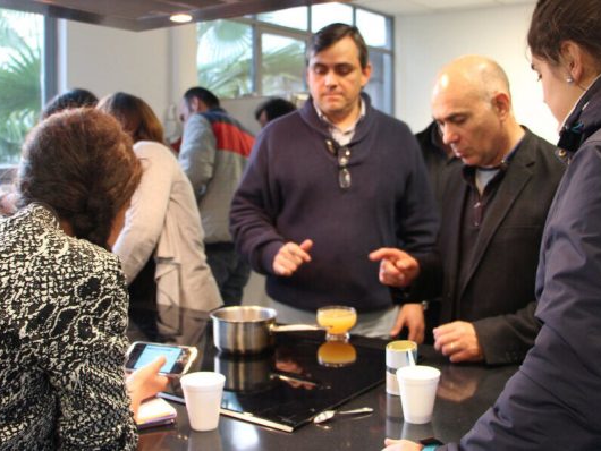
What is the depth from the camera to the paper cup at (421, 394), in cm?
130.9
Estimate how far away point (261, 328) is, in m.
1.73
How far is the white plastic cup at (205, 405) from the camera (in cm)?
129.8
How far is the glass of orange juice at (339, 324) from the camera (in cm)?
181.5
